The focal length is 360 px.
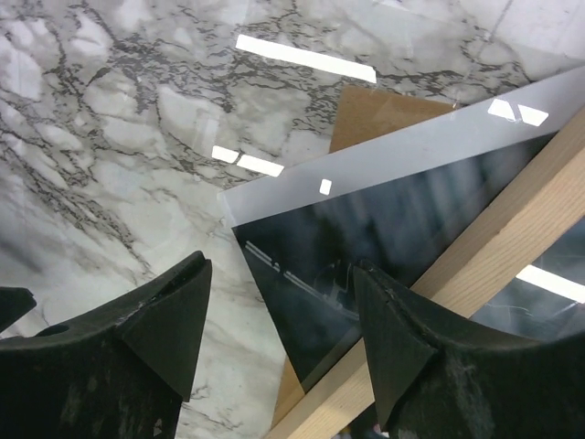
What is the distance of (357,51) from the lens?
0.410ft

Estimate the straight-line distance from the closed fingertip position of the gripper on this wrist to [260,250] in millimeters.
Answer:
17

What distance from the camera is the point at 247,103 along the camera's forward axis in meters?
0.142

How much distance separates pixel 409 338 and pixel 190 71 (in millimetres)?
127

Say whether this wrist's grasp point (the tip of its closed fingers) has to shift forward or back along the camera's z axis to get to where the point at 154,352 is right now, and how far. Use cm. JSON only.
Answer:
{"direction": "back", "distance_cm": 5.1}

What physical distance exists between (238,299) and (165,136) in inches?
3.34

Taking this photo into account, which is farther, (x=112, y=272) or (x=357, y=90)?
(x=112, y=272)

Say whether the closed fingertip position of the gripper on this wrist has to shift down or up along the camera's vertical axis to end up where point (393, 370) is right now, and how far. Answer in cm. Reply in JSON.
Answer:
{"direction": "down", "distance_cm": 2.1}

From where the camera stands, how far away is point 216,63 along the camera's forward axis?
0.139 metres

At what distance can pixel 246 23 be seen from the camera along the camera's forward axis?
131 millimetres

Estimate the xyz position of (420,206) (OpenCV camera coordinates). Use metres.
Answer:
(0.047, -0.006, 0.134)

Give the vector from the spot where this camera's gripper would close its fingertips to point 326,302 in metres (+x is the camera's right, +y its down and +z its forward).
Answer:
(0.020, 0.017, 0.012)

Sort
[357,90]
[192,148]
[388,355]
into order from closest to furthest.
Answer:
[388,355], [357,90], [192,148]

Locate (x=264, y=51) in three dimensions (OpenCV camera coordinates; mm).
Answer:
(-11, -64, 133)

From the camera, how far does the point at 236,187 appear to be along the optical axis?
0.511 ft

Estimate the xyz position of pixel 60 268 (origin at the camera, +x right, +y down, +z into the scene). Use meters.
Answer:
(-0.138, 0.027, 0.208)

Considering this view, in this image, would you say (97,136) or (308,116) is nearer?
(308,116)

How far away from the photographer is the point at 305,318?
0.551ft

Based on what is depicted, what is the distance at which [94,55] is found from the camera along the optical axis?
15.2cm

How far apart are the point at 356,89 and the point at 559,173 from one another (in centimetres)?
6.9

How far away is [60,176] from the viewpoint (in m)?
0.182

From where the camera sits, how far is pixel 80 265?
7.97 inches

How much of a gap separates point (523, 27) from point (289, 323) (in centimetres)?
14.5

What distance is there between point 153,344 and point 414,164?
10.3 cm

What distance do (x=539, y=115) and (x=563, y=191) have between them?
0.085ft

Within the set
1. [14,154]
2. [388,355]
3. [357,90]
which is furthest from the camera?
[14,154]
